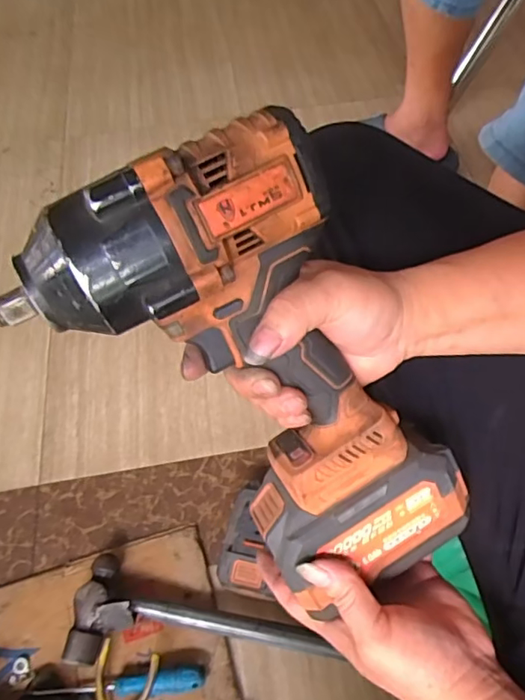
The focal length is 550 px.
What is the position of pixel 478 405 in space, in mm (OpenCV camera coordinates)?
(154, 40, 386)

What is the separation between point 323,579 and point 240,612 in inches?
14.97

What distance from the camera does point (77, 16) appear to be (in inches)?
55.15

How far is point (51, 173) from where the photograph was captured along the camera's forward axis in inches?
45.95

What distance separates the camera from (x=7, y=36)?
149.2 centimetres

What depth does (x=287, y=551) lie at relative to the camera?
0.316m

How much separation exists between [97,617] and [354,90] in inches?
45.88

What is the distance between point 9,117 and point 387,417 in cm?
130.4

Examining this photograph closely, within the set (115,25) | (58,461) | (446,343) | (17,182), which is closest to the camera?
(446,343)

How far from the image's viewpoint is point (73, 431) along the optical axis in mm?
816

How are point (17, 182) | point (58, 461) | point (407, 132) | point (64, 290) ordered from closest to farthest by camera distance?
point (64, 290), point (58, 461), point (407, 132), point (17, 182)

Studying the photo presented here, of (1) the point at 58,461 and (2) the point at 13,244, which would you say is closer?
(1) the point at 58,461

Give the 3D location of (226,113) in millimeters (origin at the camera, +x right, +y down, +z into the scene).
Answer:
(-78, -519, 1250)

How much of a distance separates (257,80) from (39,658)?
3.886 feet

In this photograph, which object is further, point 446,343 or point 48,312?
point 446,343

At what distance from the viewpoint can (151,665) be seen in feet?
1.966

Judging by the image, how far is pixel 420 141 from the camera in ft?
3.445

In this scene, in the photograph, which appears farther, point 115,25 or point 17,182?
point 115,25

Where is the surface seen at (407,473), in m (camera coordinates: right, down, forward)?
(0.087, 0.074, 0.324)

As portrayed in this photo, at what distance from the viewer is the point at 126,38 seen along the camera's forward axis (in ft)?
4.308

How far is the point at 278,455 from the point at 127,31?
4.279 feet

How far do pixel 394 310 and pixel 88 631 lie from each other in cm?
53.7

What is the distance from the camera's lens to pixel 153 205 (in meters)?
0.252
